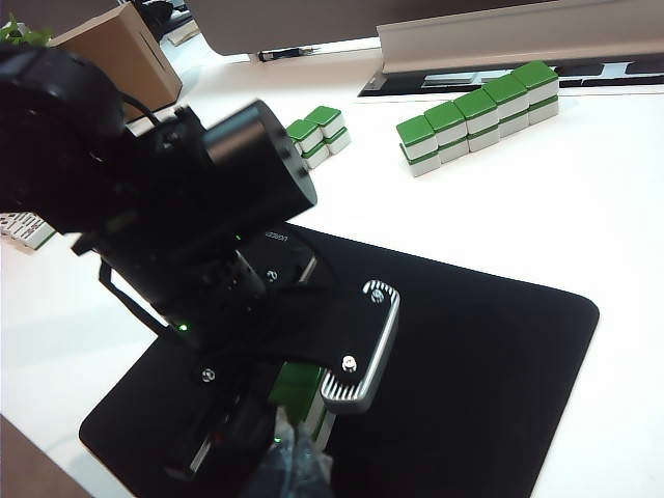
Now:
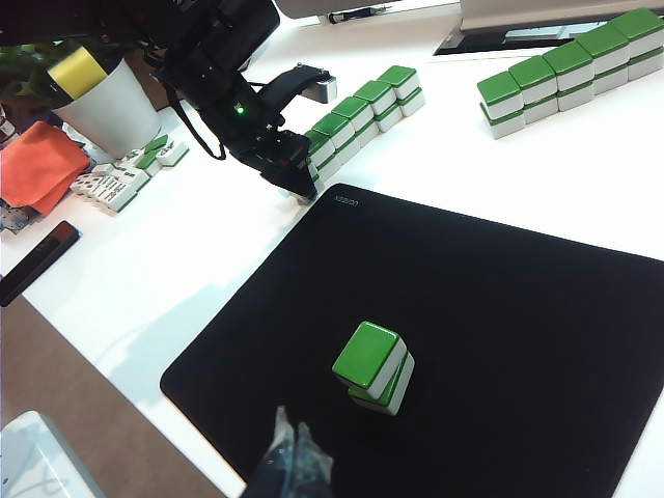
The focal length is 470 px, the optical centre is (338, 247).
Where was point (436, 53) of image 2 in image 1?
[360, 94]
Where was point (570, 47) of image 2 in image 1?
[477, 94]
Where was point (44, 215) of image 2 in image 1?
out of view
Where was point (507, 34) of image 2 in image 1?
[426, 78]
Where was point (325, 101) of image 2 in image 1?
hidden
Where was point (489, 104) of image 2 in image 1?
[407, 145]
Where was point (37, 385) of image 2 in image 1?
out of view
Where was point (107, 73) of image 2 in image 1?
hidden
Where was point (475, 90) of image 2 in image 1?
[395, 132]
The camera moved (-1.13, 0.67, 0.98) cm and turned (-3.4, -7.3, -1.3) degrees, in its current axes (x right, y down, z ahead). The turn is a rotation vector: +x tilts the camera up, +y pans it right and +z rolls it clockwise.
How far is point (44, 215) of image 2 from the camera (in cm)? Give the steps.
Match in image 1: out of view, so can't triangulate
Depth by eye ≈ 88.2 cm
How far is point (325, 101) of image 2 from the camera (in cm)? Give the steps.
Match in image 1: hidden, so can't triangulate
Depth by eye ≈ 49.8 cm
